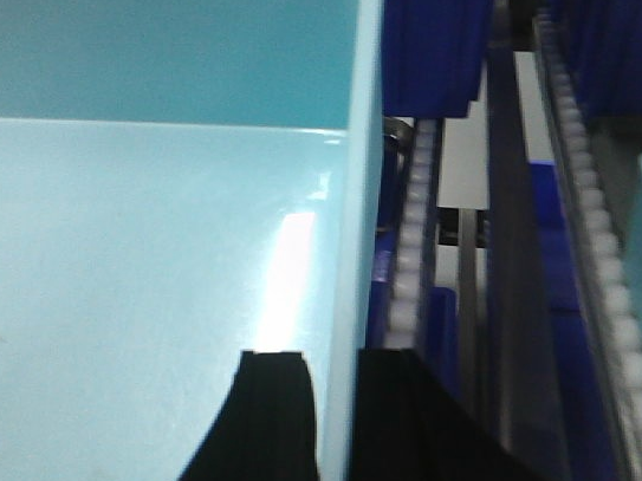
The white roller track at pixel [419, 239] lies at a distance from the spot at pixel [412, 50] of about 22.6 cm.
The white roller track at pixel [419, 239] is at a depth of 55.2 cm.
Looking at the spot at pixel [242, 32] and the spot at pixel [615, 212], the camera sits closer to the spot at pixel [242, 32].
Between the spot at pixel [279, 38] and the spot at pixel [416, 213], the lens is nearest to the spot at pixel [279, 38].
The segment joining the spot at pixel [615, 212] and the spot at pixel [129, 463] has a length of 49.6 cm.
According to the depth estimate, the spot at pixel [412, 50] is 64.1 cm from the camera.
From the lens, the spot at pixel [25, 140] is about 23.1 cm away.
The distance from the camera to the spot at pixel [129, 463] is 19.9 cm.
